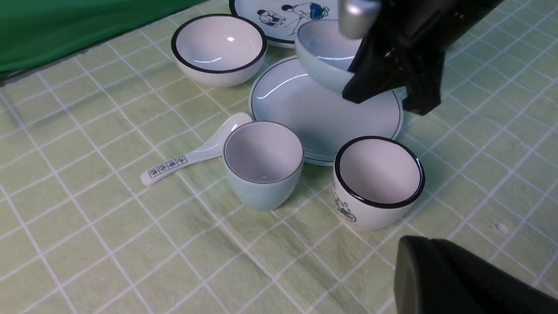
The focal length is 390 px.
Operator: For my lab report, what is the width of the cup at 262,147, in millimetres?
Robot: 68 millimetres
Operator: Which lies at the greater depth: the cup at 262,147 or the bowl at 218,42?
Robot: The bowl
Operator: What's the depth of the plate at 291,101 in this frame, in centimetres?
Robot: 48.4 centimetres
